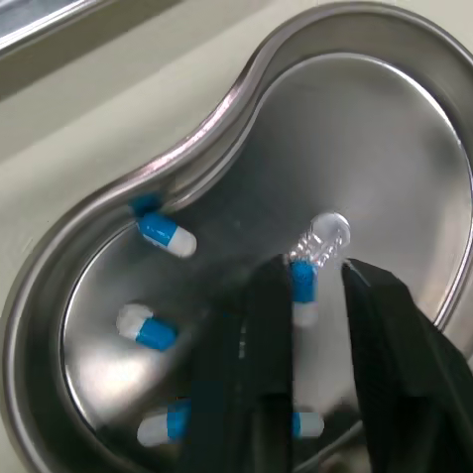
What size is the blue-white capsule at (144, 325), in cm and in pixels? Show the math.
Actual size ≈ 1.9 cm
Opposite edges: (118, 313), (173, 340)
Size in pixels = √((173 - 118)² + (340 - 313)²) = 61 px
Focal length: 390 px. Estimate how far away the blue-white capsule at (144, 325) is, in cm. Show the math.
Depth = focal length × actual size / size in pixels = 390 × 1.9 / 61 = 12.1 cm
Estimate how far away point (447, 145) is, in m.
0.151
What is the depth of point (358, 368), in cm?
8.6
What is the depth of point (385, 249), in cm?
14.6
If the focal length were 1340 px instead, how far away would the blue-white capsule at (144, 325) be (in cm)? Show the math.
Depth = focal length × actual size / size in pixels = 1340 × 1.9 / 61 = 41.7 cm
